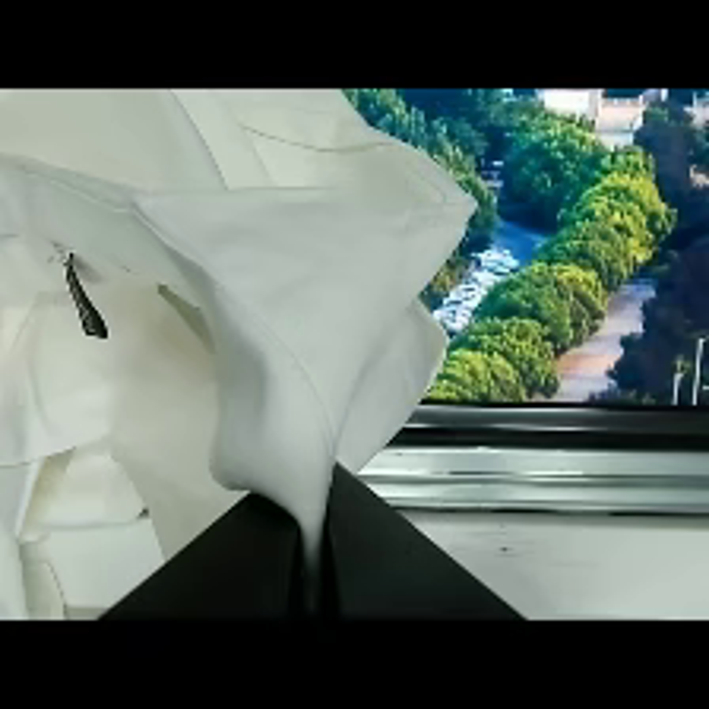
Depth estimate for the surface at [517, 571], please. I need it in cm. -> around 44.3 cm
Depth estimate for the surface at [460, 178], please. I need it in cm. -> around 38.5 cm
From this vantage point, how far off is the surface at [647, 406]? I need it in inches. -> around 16.2 in
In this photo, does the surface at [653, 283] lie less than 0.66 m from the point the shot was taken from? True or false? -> true
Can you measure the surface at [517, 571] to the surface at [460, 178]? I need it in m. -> around 0.235 m
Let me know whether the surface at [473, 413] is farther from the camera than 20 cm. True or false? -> true
